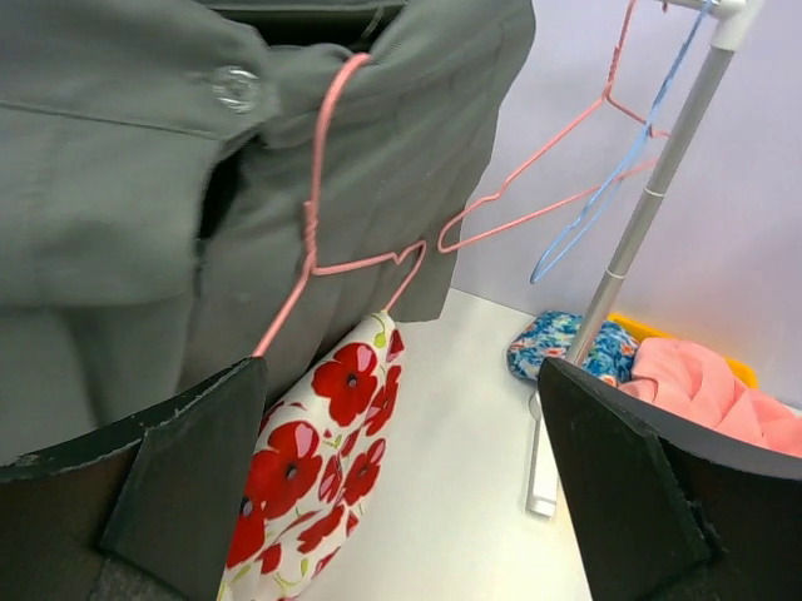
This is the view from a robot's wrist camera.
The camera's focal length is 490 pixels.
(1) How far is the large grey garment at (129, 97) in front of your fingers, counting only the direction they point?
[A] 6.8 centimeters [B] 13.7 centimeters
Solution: A
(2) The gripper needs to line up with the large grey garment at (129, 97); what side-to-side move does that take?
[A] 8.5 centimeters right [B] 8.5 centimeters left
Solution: B
